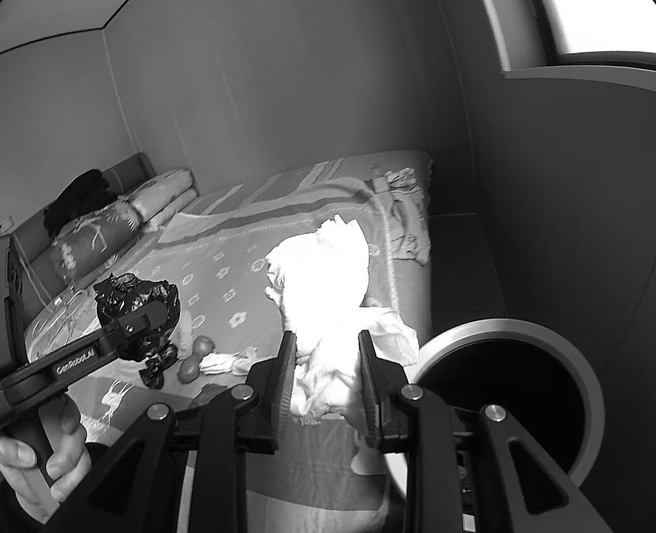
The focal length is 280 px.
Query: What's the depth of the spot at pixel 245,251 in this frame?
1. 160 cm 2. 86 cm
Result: 2
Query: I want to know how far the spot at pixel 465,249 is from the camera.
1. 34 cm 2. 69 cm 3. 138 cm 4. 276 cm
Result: 3
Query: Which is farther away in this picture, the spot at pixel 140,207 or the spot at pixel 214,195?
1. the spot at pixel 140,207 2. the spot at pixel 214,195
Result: 2
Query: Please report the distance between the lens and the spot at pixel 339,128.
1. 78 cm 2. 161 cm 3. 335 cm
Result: 2
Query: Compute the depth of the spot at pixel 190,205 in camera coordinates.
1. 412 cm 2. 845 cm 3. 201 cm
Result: 3
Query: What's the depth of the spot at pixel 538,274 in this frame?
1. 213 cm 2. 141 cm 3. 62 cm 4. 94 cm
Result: 3
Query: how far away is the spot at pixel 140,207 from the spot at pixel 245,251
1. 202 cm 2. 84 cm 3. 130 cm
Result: 3
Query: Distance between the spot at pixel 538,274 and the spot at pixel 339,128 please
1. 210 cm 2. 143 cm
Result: 2
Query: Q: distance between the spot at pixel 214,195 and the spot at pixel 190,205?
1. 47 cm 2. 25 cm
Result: 2
